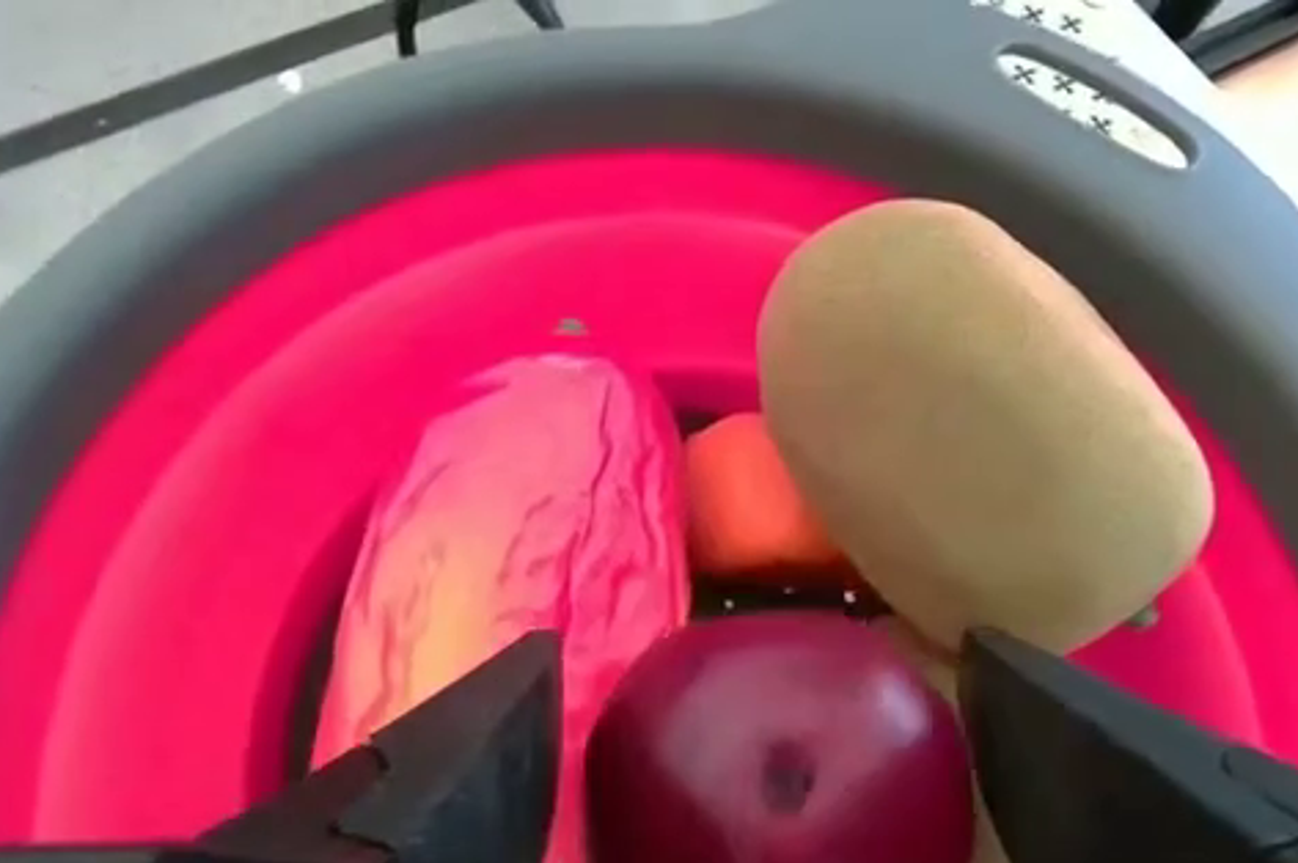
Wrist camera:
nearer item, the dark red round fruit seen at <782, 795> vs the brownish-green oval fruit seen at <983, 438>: the dark red round fruit
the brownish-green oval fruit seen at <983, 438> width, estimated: 4 centimeters
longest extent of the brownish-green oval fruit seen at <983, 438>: 7 centimeters
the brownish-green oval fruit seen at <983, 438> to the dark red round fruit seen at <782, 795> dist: 5 centimeters
